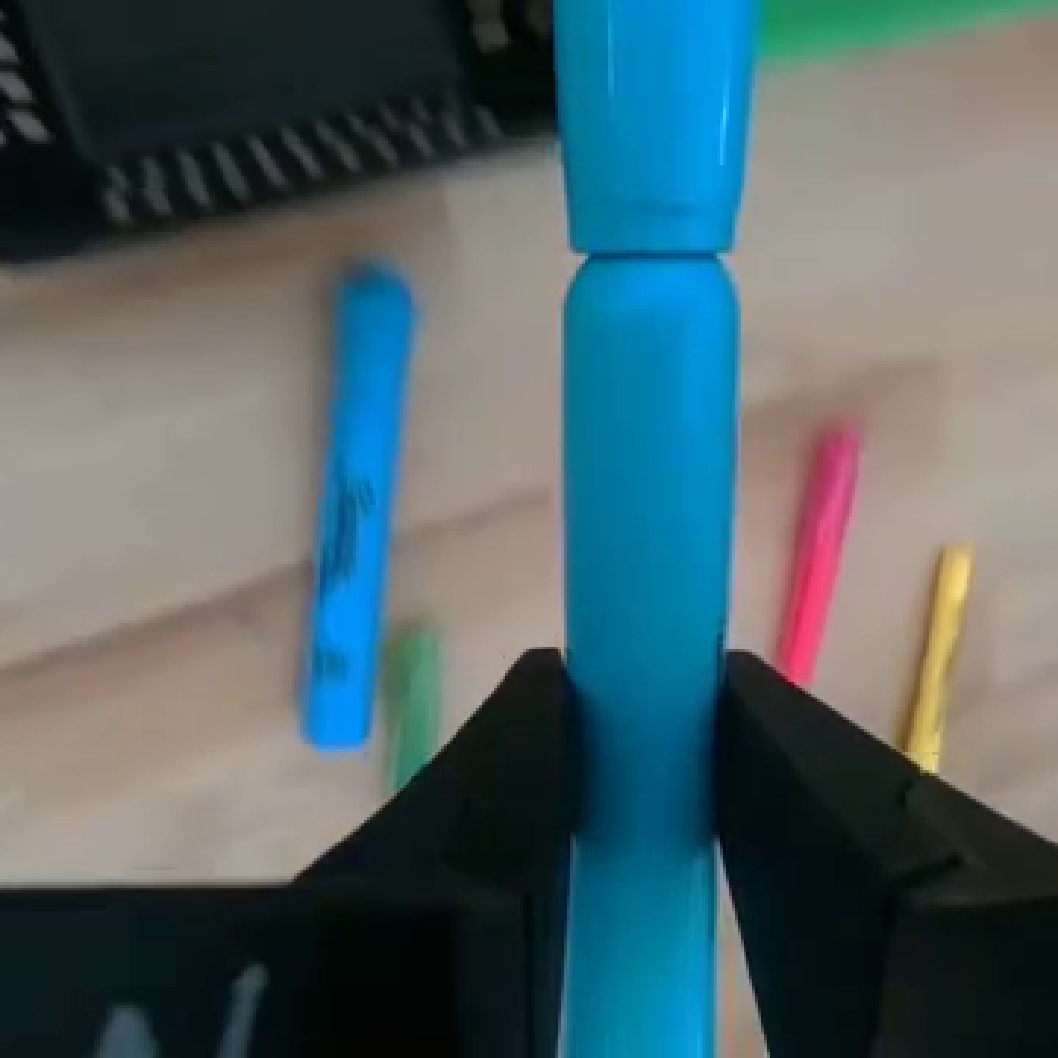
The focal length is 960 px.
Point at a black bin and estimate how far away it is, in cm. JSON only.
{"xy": [201, 119], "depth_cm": 19.7}
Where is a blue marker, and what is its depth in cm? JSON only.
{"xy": [648, 442], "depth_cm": 8.6}
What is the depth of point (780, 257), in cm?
25.7
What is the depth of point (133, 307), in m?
0.21
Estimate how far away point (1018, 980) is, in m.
0.04
